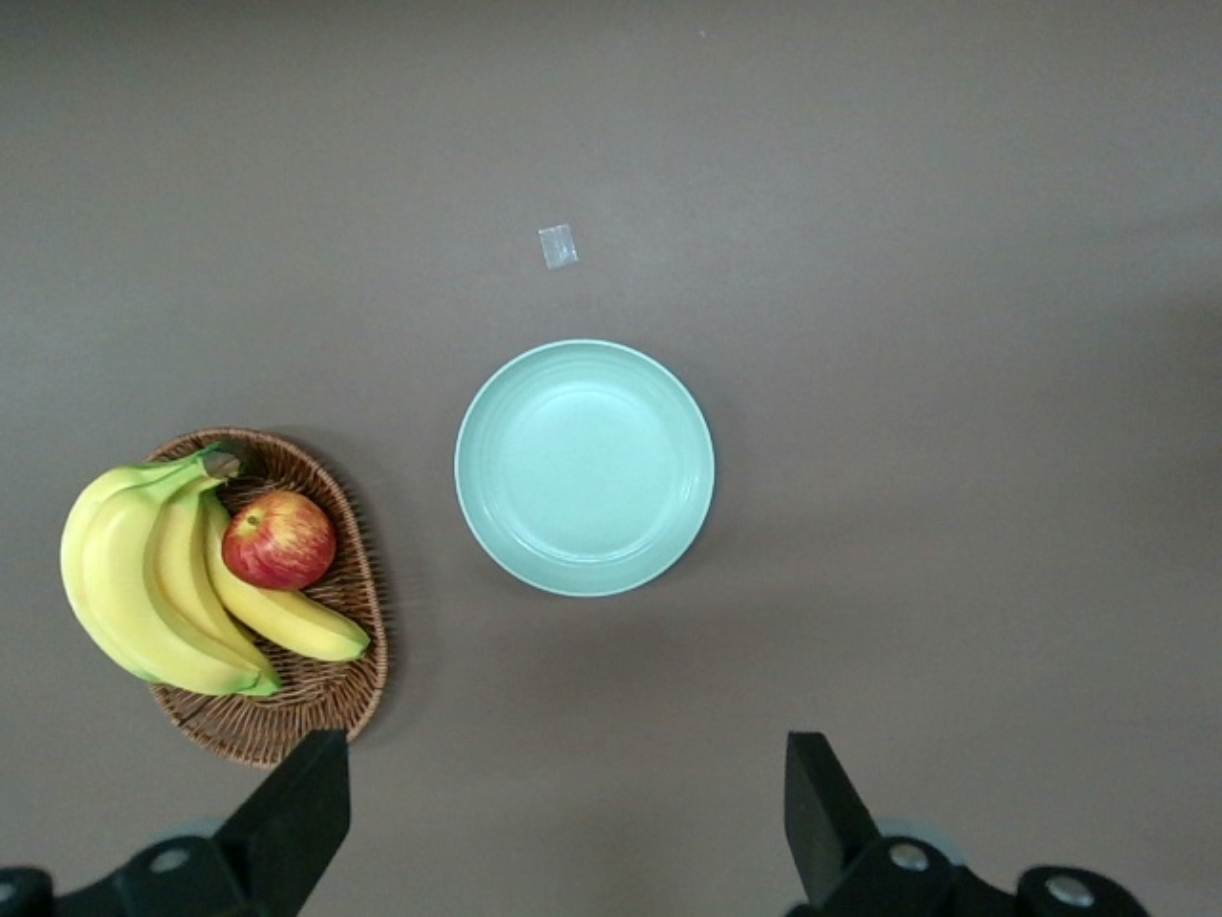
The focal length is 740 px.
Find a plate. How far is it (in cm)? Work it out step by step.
Pixel: (583, 457)
Edge pixels: (455, 468), (713, 468)
Size in the image = 713 - 455 = 258 px
Real size ~ 19.8 cm
Distance = focal length * real size / size in the image = 740 * 19.8 / 258 = 56.8 cm
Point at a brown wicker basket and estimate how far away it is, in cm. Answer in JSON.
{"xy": [325, 696], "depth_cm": 61.7}
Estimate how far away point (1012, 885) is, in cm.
61.9
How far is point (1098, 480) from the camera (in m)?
0.567
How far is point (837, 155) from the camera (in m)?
0.545
